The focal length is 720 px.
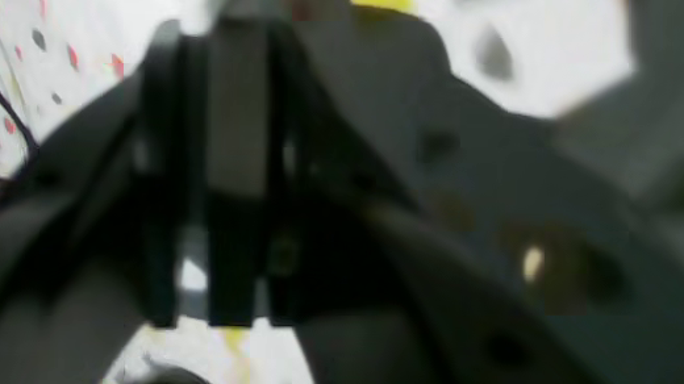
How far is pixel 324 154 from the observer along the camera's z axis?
0.289 ft

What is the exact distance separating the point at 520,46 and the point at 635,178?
0.024 m

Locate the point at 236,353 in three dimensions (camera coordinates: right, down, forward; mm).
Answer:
(-28, 41, 185)

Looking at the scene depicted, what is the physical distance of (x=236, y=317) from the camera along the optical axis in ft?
0.334

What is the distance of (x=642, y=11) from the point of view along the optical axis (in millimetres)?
95

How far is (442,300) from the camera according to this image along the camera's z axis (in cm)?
7.2

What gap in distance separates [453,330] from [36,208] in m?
0.046

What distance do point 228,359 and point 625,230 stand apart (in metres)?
0.113

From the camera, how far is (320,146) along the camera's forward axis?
0.089 m

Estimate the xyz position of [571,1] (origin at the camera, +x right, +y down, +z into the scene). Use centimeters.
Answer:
(3.0, -2.6, 10.0)

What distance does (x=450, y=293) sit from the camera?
0.073 meters

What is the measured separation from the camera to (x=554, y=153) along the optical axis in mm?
109

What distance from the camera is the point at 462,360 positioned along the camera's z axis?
0.067 m

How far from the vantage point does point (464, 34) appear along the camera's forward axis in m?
0.110

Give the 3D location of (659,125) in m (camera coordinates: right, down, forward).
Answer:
(0.040, -0.009, 0.099)
